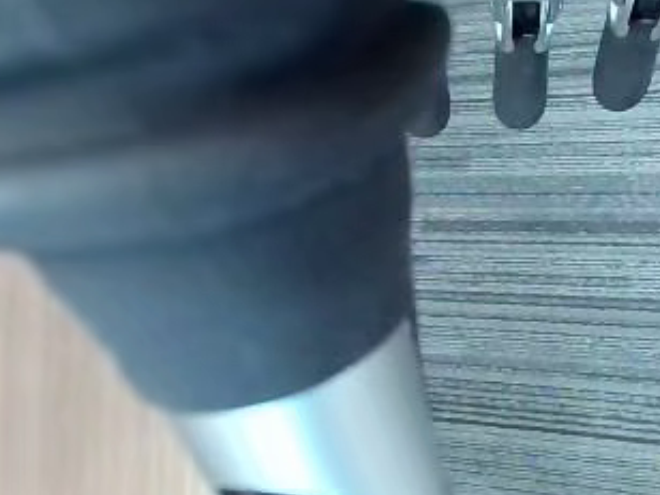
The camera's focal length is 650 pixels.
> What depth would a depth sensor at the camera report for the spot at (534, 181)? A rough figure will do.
approx. 0.59 m
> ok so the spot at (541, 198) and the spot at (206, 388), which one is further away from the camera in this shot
the spot at (541, 198)
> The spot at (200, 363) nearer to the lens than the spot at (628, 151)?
yep
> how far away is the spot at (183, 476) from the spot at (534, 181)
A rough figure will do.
approx. 0.45 m
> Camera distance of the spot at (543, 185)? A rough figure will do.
approx. 0.58 m
